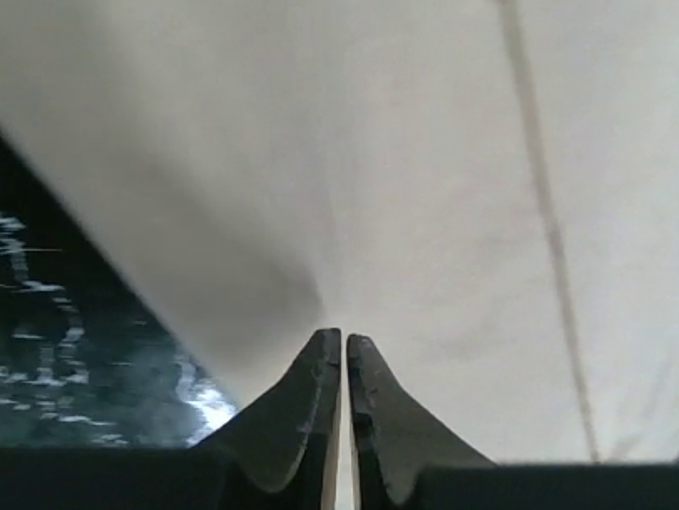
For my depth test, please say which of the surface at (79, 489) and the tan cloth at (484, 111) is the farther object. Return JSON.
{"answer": "tan cloth at (484, 111)"}

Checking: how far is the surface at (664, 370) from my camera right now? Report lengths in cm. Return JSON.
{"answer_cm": 28.9}

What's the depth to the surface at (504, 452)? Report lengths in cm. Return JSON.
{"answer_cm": 24.3}

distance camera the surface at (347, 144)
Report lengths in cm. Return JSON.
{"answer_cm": 14.4}

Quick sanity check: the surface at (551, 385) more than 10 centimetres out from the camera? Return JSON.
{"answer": true}

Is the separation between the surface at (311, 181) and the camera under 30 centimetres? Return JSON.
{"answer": true}

